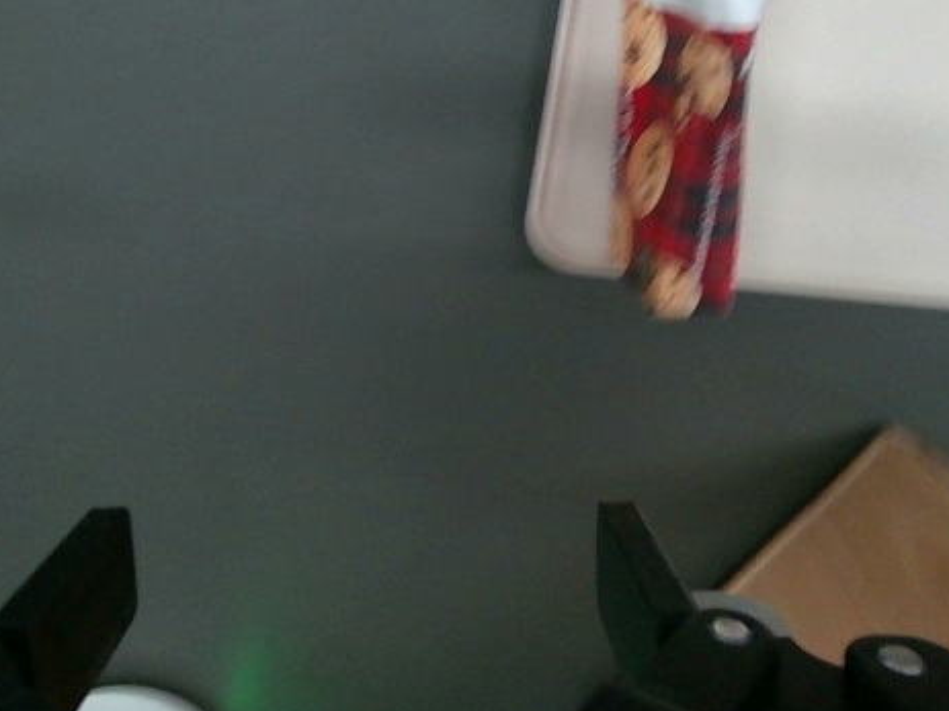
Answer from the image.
Determine the displacement, expressed in the gripper frame, that brings the fingertips to the box near (x=695, y=101). Answer in meters. Leave out the unit. Count left and up and forward as positive.

(-0.144, +0.088, +0.225)

The tray near (x=925, y=62) closer than 0.5 m to the fingertips?

yes

